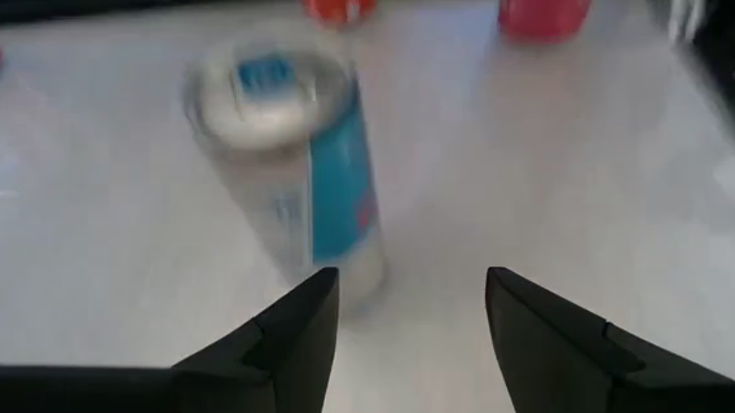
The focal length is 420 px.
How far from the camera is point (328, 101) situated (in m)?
0.123

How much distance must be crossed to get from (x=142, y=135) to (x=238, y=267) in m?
0.156

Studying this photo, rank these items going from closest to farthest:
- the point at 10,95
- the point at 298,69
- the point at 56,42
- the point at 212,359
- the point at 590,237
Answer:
the point at 212,359
the point at 298,69
the point at 590,237
the point at 10,95
the point at 56,42

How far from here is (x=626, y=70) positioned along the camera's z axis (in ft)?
1.018

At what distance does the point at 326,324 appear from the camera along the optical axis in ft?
0.292

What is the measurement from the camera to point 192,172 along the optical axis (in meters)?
0.297

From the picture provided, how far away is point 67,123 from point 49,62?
0.356 ft

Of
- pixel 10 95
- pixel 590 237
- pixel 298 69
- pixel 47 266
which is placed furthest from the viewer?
pixel 10 95

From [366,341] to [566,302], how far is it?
0.148 meters

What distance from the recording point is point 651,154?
265 millimetres

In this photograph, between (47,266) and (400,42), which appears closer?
(47,266)

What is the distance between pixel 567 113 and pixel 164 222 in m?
0.283

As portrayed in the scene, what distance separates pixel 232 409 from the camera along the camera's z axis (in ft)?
0.154

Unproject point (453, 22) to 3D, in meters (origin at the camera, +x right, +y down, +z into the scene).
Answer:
(0.075, -0.160, 0.367)

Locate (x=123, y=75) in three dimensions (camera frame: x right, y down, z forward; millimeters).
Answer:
(-221, -118, 375)

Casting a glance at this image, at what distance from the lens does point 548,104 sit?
0.299 metres

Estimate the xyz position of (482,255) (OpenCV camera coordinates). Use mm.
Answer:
(64, 28, 237)

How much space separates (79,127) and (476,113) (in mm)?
318

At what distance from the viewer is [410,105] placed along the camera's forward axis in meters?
0.313

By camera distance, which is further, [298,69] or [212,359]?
[298,69]

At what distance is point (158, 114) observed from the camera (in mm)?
338

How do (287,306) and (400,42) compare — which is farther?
(400,42)

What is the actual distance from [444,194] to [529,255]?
0.204ft
